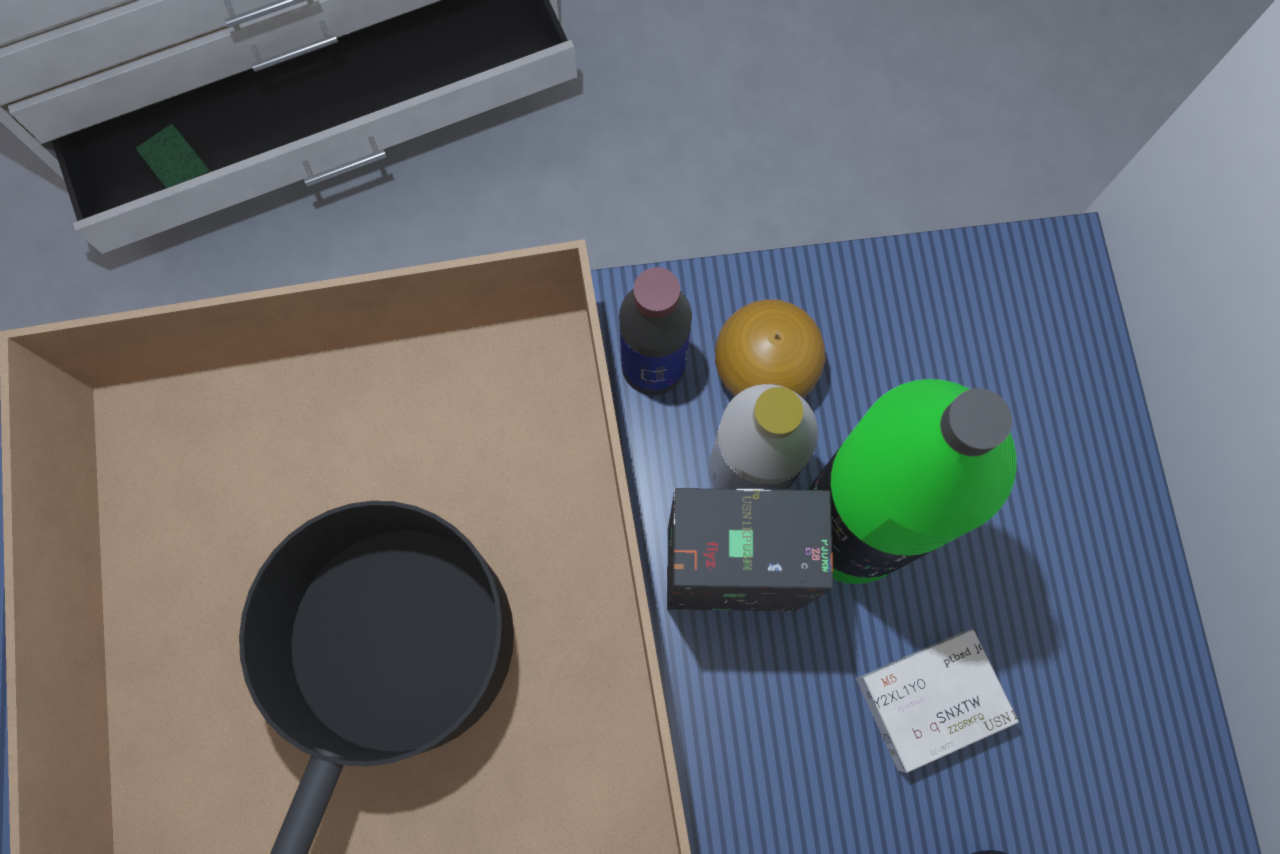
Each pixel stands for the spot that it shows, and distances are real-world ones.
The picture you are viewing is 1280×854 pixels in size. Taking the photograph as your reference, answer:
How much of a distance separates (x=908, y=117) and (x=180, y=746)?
54.21 inches

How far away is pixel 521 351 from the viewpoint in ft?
2.76

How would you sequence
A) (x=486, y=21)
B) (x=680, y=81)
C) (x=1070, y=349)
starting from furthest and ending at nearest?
(x=680, y=81) → (x=486, y=21) → (x=1070, y=349)

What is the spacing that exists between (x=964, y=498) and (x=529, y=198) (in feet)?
3.94

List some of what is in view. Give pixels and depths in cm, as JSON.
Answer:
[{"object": "box", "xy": [748, 549], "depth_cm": 64.6}, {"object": "pot", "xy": [371, 644], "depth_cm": 78.0}]

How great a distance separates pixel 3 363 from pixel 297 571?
9.35 inches

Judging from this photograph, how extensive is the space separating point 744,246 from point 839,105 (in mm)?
286

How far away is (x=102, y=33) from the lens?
129.9cm

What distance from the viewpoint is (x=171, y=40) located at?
53.33 inches

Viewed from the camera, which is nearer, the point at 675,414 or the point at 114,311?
the point at 675,414

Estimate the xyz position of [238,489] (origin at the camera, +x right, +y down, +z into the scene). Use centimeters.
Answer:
(-30.5, 4.8, 81.3)

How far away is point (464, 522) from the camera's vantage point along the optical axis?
2.647ft

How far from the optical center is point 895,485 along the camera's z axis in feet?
1.84

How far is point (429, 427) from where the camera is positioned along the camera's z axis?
32.50 inches

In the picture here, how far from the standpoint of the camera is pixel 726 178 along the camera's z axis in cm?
164.6

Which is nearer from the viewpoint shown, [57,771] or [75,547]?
[57,771]

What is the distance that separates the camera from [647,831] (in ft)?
2.46

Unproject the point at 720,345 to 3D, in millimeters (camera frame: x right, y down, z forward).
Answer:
(60, -60, 790)
